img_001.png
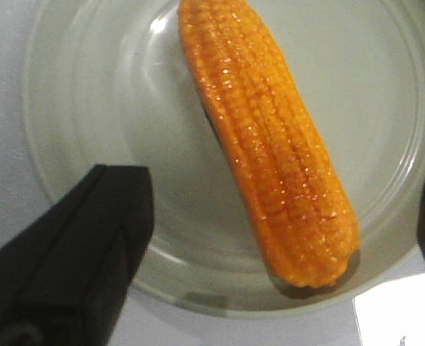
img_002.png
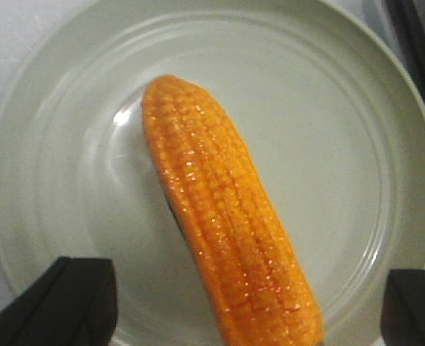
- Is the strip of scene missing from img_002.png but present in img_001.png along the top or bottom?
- bottom
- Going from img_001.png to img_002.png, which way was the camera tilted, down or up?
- up
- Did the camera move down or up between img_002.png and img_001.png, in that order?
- down
